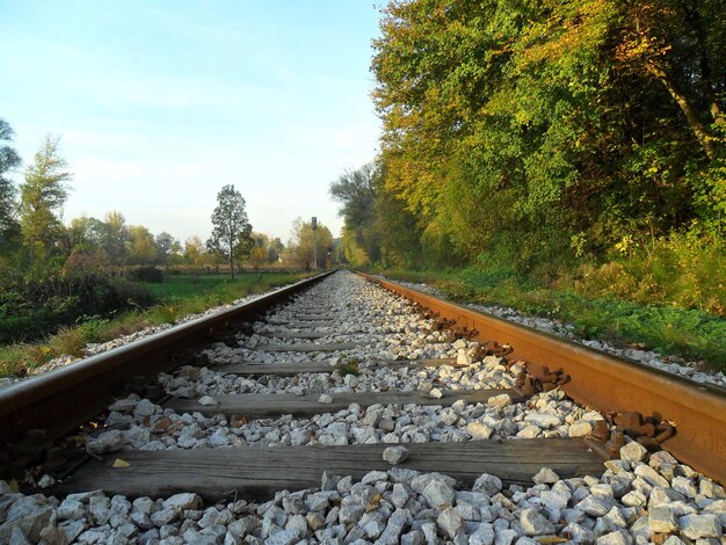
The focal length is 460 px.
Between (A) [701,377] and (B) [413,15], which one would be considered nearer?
(A) [701,377]

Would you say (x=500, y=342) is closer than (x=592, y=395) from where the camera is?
No

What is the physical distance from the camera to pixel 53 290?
14625 millimetres

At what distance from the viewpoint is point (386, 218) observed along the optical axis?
3222 cm

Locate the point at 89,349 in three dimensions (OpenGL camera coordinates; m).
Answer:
(-2.84, -0.80, -4.82)

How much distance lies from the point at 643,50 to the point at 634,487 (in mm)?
8059

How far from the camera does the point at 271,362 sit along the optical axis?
3.64 metres

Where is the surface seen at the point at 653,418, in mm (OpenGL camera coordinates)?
(1135, -568, -1808)

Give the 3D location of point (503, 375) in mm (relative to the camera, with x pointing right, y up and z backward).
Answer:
(890, -648, -2922)

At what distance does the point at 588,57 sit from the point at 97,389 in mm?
7765

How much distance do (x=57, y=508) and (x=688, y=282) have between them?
727cm

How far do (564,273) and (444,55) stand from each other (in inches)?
216

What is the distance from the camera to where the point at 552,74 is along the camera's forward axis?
7598mm

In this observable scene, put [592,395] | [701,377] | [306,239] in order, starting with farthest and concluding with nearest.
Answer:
[306,239] > [701,377] > [592,395]

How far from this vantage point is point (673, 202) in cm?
885

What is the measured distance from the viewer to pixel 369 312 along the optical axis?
281 inches

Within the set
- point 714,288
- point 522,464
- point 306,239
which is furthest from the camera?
point 306,239

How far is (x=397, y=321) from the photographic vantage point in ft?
19.2

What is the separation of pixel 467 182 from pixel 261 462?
548 inches

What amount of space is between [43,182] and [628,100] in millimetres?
46600

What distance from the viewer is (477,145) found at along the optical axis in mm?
10711

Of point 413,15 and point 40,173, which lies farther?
point 40,173

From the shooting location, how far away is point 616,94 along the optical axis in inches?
361
